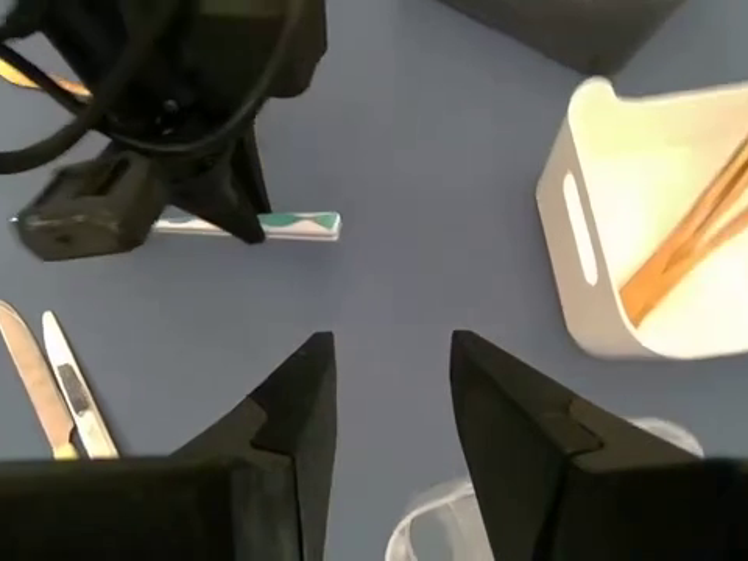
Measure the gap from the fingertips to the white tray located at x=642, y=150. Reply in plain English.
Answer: The separation between the fingertips and the white tray measures 28.0 cm.
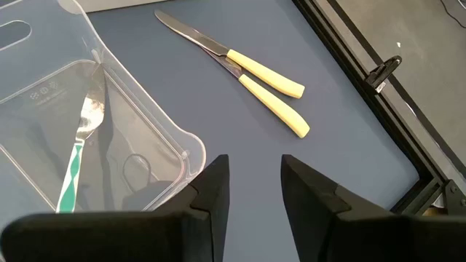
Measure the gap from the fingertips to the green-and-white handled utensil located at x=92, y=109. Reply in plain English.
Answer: The separation between the fingertips and the green-and-white handled utensil located at x=92, y=109 measures 21.7 cm.
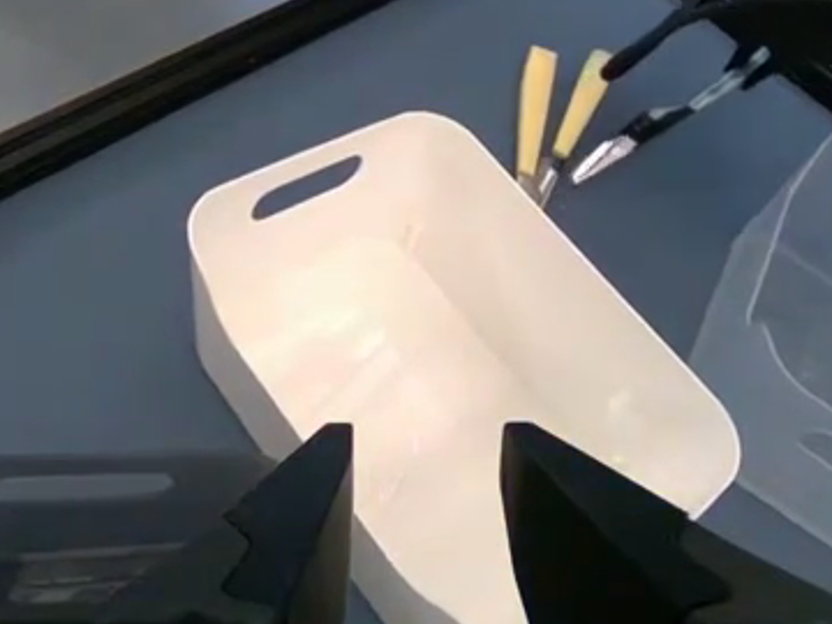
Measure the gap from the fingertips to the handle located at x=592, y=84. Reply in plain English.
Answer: The separation between the fingertips and the handle located at x=592, y=84 measures 43.5 cm.
